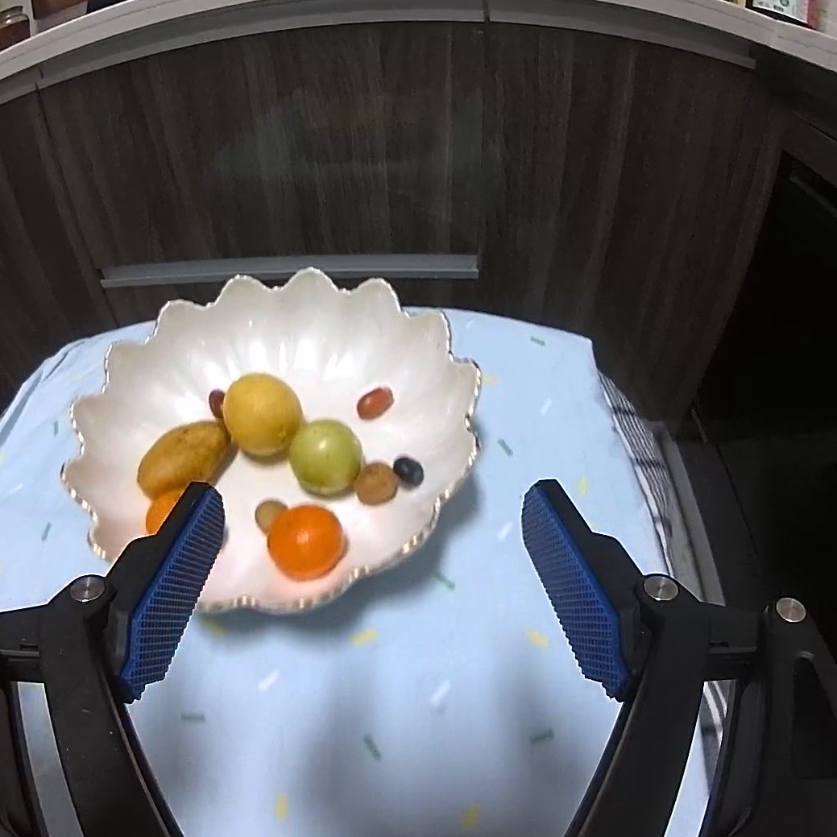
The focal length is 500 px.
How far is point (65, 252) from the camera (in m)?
0.69
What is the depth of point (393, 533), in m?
0.29
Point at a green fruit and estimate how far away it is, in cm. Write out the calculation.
Location: (326, 455)
Opposite edges: (318, 421), (333, 493)
Size in the image = sqrt((333 - 318)^2 + (493 - 421)^2) = 74 px
True size: about 4.8 cm
Depth = focal length * true size / size in the image = 500 * 4.8 / 74 = 32.4 cm
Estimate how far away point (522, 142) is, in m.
0.54
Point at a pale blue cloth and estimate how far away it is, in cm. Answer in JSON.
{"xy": [429, 710], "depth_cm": 21.8}
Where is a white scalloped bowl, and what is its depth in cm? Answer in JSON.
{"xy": [335, 342], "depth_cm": 41.3}
